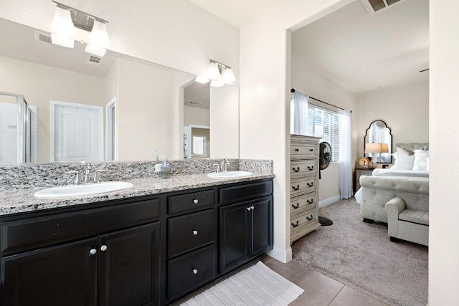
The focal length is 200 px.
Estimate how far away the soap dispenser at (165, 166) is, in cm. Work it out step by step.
Edges: (165, 157), (165, 178)
Real size ≈ 19.2 cm
Apparent size = 178 - 157 = 21 px
Distance from the camera = focal length × real size / apparent size = 200 × 19.2 / 21 = 182.9 cm
